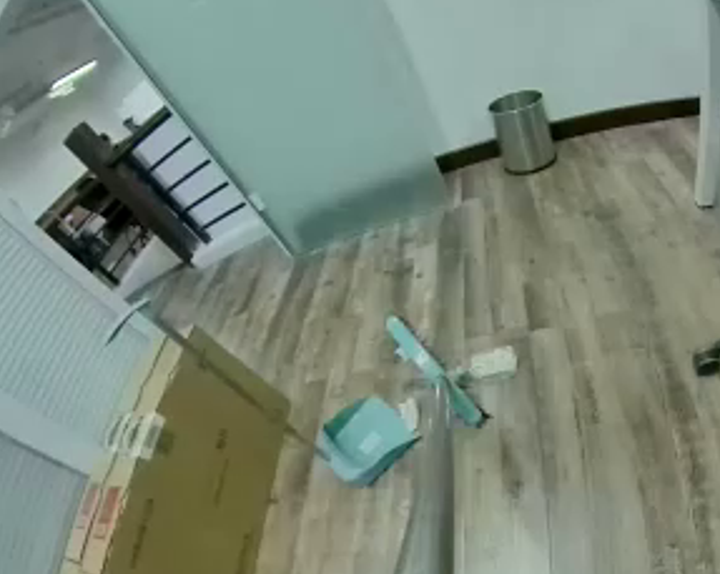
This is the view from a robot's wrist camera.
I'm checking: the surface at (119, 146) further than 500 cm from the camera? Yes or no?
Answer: No.
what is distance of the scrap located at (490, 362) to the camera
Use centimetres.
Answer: About 96.4 cm.
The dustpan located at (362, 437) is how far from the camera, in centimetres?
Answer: About 102.9 cm.
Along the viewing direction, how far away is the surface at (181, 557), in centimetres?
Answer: About 73.6 cm.
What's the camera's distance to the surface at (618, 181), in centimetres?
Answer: About 130.0 cm.
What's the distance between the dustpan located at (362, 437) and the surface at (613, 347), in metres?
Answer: About 0.743 m.
